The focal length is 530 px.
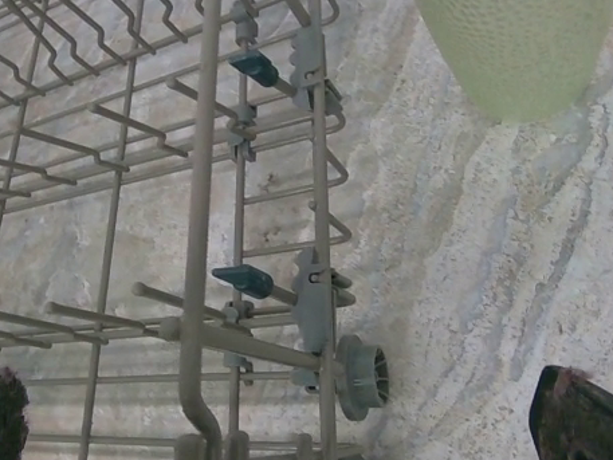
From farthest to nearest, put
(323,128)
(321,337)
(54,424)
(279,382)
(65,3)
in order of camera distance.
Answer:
(65,3), (54,424), (279,382), (323,128), (321,337)

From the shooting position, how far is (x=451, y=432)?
0.761 ft

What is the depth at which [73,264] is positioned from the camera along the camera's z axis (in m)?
0.355

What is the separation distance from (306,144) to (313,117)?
0.095 metres

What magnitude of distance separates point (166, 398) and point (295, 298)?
0.471 ft

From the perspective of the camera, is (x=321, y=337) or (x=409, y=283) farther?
(x=409, y=283)

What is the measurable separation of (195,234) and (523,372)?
170 millimetres

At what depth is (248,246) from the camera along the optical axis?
0.994 feet

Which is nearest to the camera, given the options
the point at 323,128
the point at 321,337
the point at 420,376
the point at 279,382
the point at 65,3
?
the point at 321,337

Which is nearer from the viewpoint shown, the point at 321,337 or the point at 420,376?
the point at 321,337

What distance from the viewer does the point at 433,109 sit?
0.931 feet

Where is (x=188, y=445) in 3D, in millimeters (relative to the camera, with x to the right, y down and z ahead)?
(-23, 43, 104)

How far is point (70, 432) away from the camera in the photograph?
312 millimetres

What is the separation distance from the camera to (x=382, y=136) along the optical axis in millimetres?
291

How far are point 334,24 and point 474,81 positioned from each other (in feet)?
0.431

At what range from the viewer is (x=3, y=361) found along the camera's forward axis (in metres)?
0.353

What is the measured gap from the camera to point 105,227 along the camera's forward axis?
355mm

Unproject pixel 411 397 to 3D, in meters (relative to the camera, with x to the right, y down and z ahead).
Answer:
(0.046, 0.075, 0.243)

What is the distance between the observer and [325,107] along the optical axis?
0.759 feet

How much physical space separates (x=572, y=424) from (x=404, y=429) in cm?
16.3

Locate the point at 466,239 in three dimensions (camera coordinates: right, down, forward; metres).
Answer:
(0.075, 0.004, 0.255)

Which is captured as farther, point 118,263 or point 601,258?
point 118,263

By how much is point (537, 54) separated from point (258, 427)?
0.209 metres
